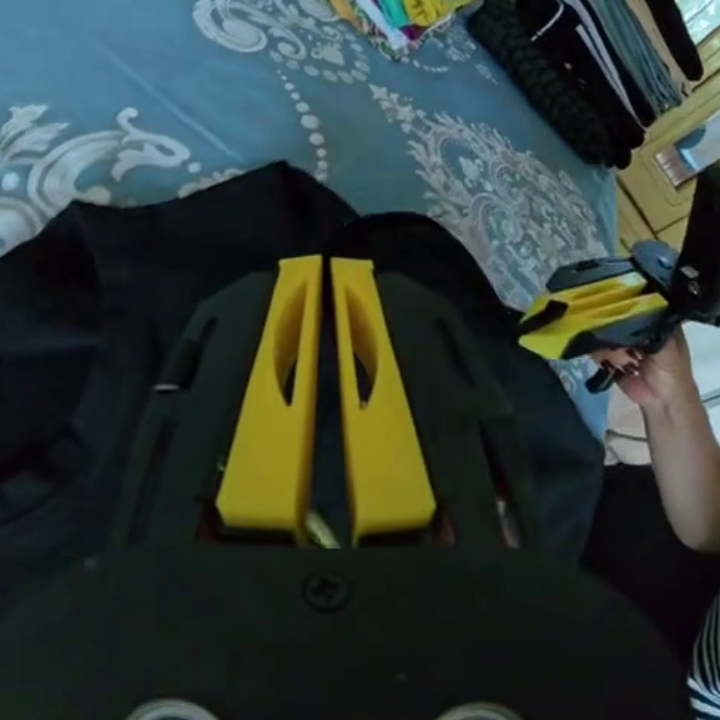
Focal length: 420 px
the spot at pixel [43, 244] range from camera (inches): 8.9
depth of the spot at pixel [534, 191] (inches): 24.4
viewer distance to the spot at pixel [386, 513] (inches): 2.7
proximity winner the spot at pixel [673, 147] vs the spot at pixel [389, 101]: spot at pixel [389, 101]
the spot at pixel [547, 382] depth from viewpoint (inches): 17.8
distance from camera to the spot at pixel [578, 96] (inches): 28.1
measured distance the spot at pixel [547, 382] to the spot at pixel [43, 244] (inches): 19.5
